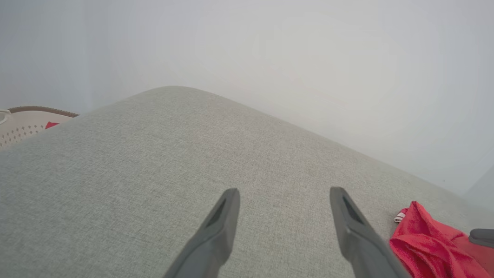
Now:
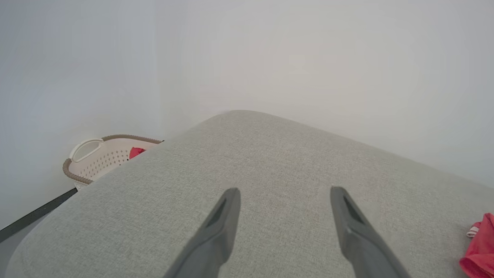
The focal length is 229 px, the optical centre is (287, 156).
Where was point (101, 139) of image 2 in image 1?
[8, 111]
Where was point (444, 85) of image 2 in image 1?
[386, 80]
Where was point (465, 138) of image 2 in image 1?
[401, 131]
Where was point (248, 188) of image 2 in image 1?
[177, 171]
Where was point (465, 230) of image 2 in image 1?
[393, 216]
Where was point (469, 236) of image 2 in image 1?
[396, 221]
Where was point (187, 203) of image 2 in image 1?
[100, 188]
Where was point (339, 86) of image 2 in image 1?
[289, 71]
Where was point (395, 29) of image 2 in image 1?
[345, 19]
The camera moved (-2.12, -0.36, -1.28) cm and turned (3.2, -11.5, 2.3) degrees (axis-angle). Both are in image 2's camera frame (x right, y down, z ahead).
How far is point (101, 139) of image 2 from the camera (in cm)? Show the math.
In image 1: (8, 111)
Lens distortion: too large to triangulate
Estimated depth ~ 68.9 cm
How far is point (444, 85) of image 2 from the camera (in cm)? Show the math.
In image 1: (386, 80)
Lens distortion: small
Corrected for the turn = (386, 80) rotated by (-3.2, 11.5, -2.3) degrees = (441, 81)
Parallax in y = 81 - 85 = -4 px, too small to triangulate
Estimated depth ~ 51.2 cm
